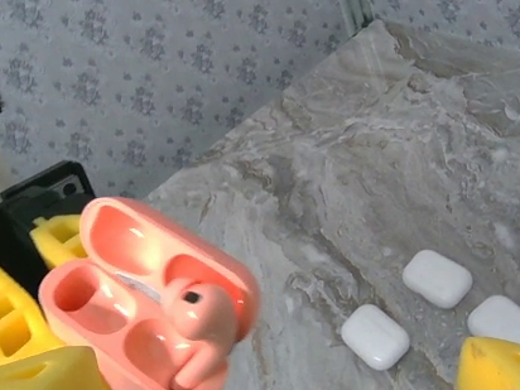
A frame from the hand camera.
Laterally, the coral-pink charging case at <92, 309> lies away from the gripper tips by 0.052 meters to the left.
Seen from the wrist camera, the coral earbud at <200, 309> is offset from the fingertips by 0.018 meters to the left.
Only counting the approach direction, the lid at <126, 237> is forward of the fingertip plane by 0.051 meters.
Along the gripper's pointing direction, the coral earbud at <200, 309> lies ahead of the fingertips by 0.021 meters.
To bring the tool in line with the lid at <126, 237>, nudge it left.
